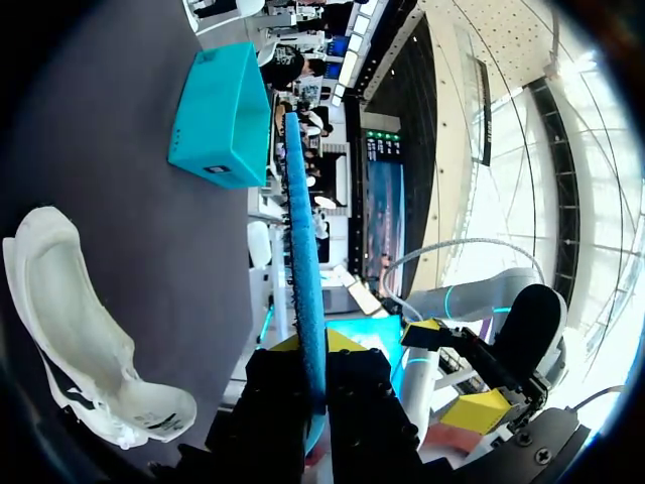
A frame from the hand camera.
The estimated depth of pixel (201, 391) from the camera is 37 cm.
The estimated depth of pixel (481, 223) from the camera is 452 cm.
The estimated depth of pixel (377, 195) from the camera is 703 cm.
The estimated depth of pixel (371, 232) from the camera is 723 cm.
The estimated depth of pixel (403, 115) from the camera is 612 cm.
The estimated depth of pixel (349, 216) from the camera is 744 cm.
